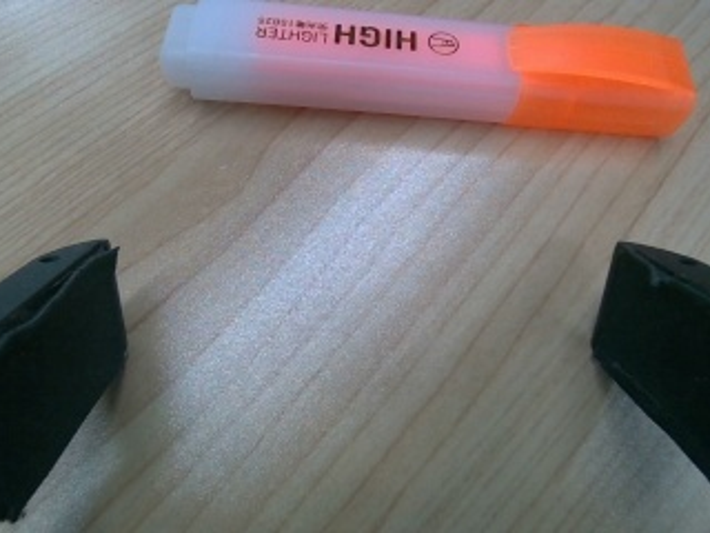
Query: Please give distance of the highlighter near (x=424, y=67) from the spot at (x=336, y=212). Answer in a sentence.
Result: The real-world distance between the highlighter near (x=424, y=67) and the spot at (x=336, y=212) is approximately 0.04 m.
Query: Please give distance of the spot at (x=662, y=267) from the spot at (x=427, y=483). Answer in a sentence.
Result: The real-world distance between the spot at (x=662, y=267) and the spot at (x=427, y=483) is approximately 0.05 m.
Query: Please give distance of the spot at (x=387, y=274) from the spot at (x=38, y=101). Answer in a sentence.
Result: The real-world distance between the spot at (x=387, y=274) and the spot at (x=38, y=101) is approximately 0.09 m.
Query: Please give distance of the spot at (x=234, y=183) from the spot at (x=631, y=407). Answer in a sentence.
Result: The real-world distance between the spot at (x=234, y=183) and the spot at (x=631, y=407) is approximately 0.09 m.
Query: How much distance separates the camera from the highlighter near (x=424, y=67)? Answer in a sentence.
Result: The z-distance from the camera to the highlighter near (x=424, y=67) is 0.11 m.
